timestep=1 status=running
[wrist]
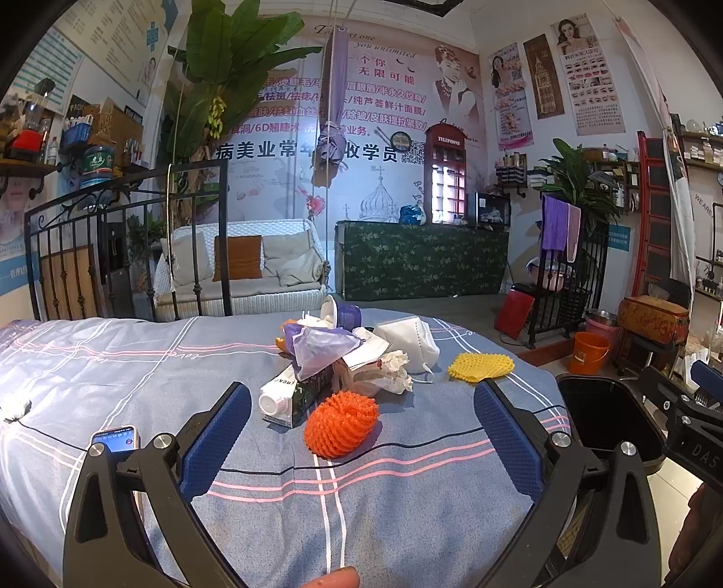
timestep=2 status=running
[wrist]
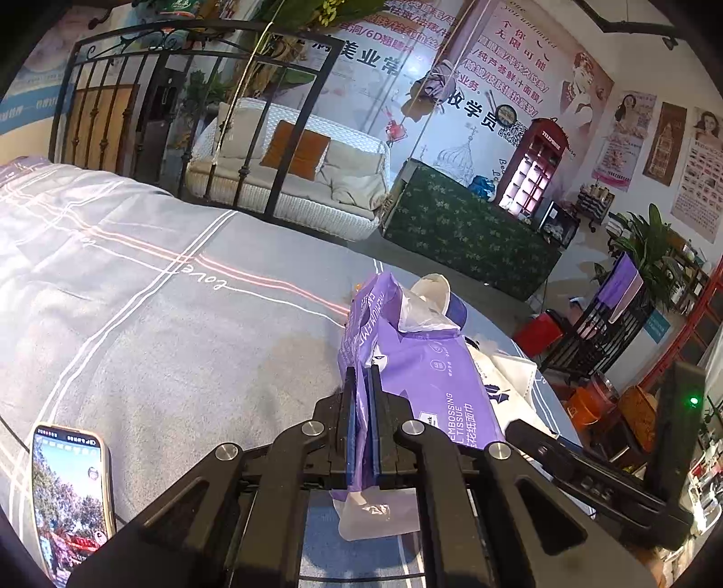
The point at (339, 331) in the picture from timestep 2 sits 0.34 m from the camera.
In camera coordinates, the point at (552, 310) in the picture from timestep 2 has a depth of 1.69 m.
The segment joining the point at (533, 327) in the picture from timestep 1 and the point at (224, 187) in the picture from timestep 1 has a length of 1.85 m.
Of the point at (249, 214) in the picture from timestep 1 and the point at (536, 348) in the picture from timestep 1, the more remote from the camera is the point at (249, 214) in the picture from timestep 1.
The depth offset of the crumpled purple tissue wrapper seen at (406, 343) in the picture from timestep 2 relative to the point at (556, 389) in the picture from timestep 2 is -1.40 m.
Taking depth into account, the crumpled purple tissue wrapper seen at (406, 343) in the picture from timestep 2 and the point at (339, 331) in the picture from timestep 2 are 0.19 m apart.
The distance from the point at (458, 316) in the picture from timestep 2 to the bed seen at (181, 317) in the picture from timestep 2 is 0.34 m.
